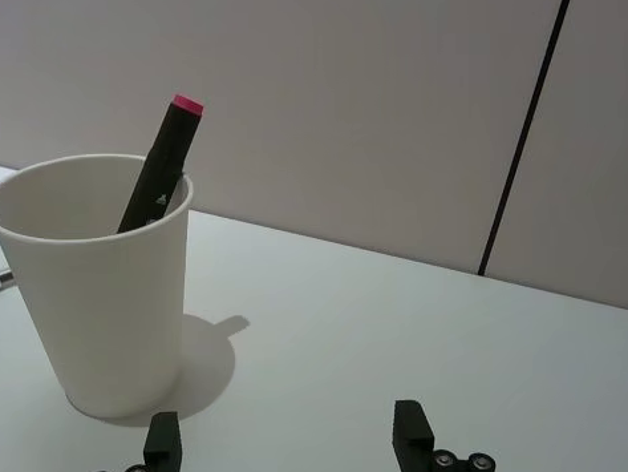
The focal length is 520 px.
<question>Which object, the spot at x=353, y=186 or the spot at x=364, y=31, has more distance to the camera? Reply in plain English.</question>
<answer>The spot at x=353, y=186 is deeper.</answer>
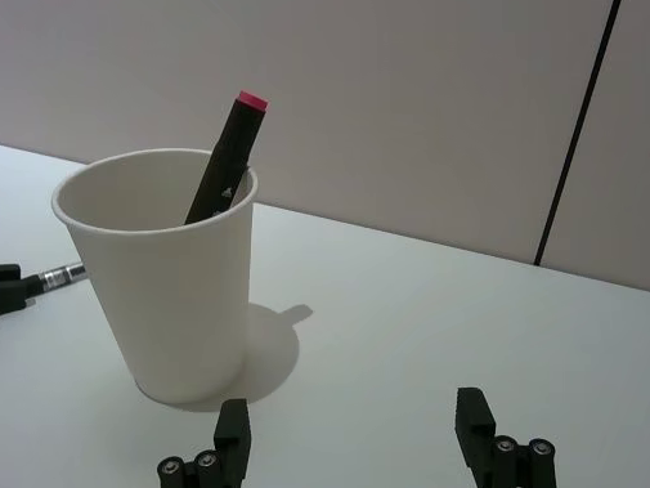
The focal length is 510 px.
<question>Which object, the spot at x=426, y=386 or the spot at x=66, y=198, has more distance to the camera? Reply in plain English.</question>
<answer>The spot at x=426, y=386 is deeper.</answer>
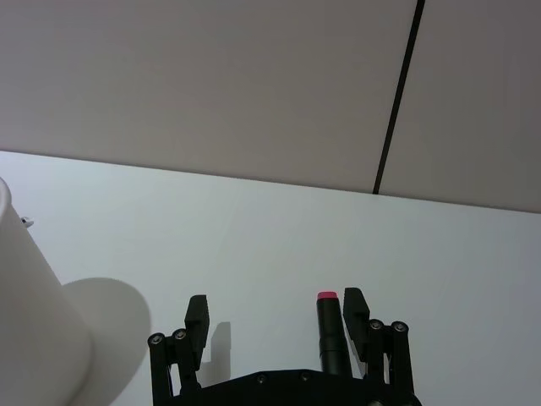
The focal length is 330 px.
<question>Which object, the spot at x=174, y=144 or the spot at x=292, y=257, has more distance to the camera? Reply in plain English.</question>
<answer>The spot at x=174, y=144 is deeper.</answer>
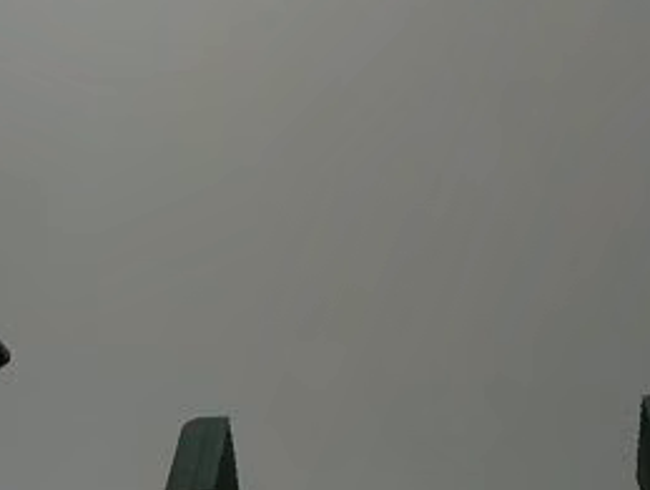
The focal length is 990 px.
<question>Which object, the spot at x=302, y=207 or the spot at x=38, y=94, has more distance to the camera? Reply in plain English.</question>
<answer>The spot at x=38, y=94 is deeper.</answer>
